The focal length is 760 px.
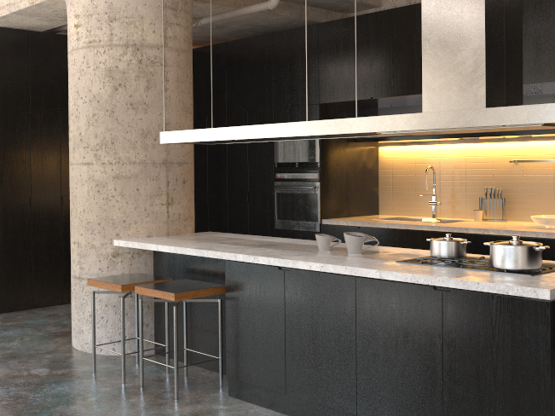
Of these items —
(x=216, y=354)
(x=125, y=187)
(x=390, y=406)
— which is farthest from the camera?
(x=125, y=187)

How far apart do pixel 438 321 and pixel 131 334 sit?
3.01 m

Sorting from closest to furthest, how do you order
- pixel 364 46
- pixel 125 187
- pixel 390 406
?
pixel 390 406 → pixel 125 187 → pixel 364 46

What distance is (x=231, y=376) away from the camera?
16.4 feet

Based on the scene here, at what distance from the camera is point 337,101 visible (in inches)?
308

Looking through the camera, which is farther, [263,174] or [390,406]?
[263,174]

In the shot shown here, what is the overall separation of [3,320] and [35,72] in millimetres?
2658

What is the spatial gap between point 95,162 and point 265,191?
9.51 ft

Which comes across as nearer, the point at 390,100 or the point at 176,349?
the point at 176,349

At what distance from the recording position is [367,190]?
28.2ft

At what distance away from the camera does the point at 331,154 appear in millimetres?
8148

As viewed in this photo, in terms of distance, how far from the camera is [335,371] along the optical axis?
14.3 feet

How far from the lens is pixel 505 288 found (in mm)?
3603

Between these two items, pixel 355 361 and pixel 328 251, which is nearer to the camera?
pixel 355 361

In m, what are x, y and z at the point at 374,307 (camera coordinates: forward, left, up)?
(4.14, -0.52, -0.53)

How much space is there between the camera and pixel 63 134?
27.1 ft

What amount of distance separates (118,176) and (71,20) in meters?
1.39

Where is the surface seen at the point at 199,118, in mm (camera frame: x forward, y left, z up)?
(9383, 982, 1115)

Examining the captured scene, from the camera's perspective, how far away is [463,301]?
3.76 metres

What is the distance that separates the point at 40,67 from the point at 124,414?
470cm

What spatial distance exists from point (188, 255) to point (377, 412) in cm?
216

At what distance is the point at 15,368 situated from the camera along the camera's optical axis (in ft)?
18.6

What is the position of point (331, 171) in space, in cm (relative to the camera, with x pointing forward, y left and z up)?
(816, -57, 39)
